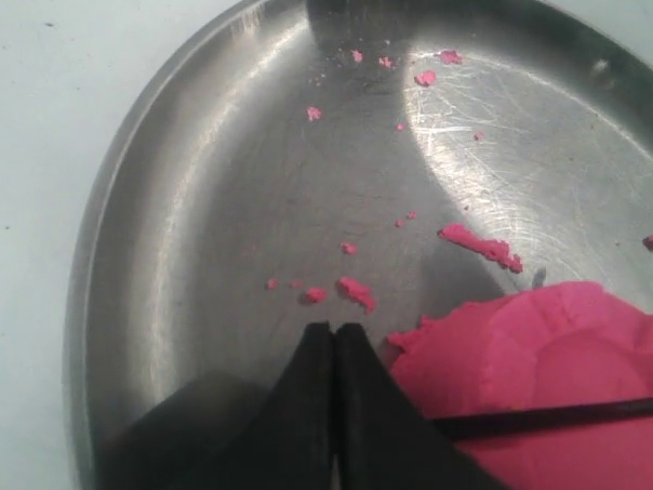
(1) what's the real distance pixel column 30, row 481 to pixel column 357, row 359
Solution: 6.9 centimetres
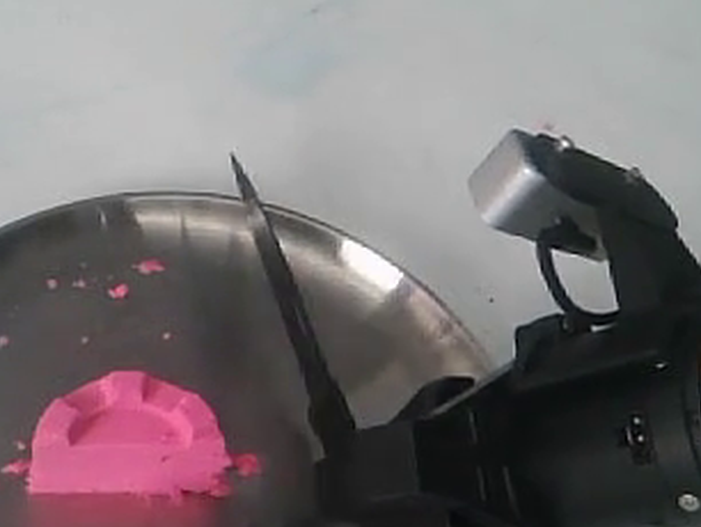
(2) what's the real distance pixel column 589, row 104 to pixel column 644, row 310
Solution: 30.7 centimetres
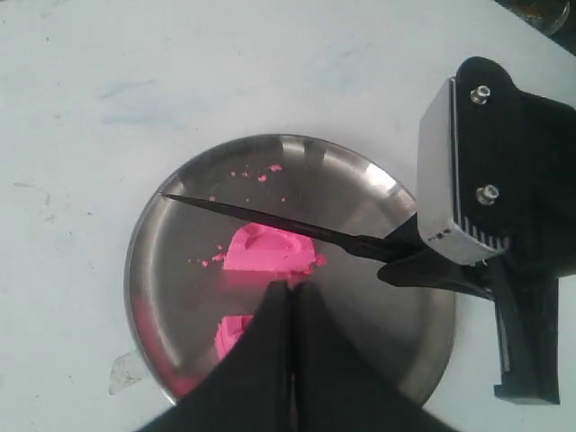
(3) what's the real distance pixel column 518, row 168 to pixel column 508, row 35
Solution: 55.9 centimetres
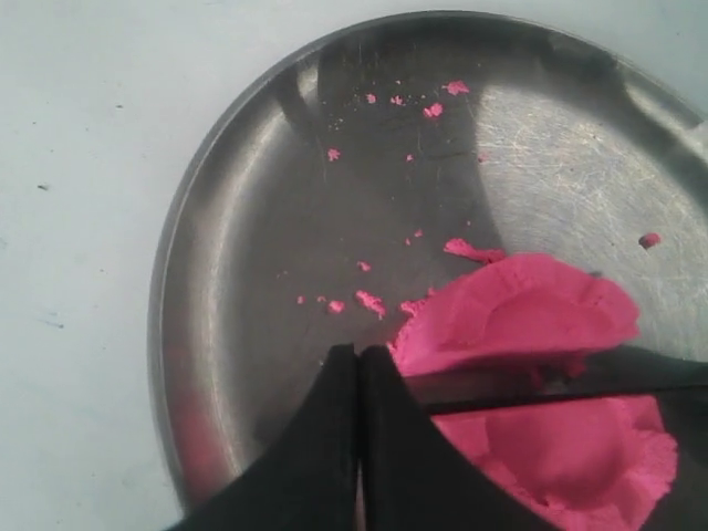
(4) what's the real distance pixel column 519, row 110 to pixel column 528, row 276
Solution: 11.0 centimetres
